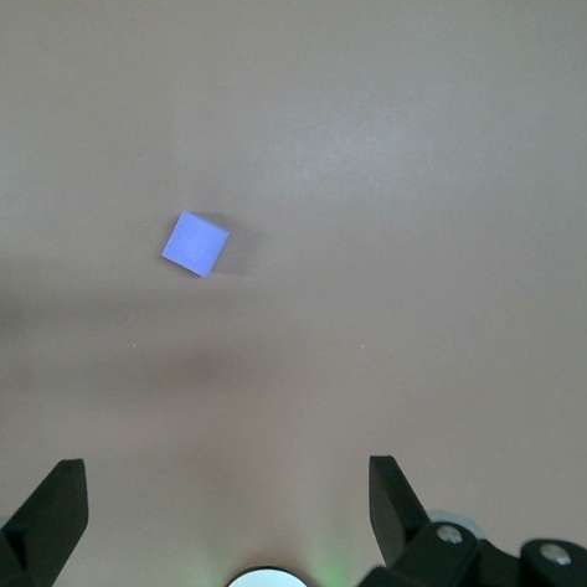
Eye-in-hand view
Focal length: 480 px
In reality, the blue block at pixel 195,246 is 5.9 centimeters wide.
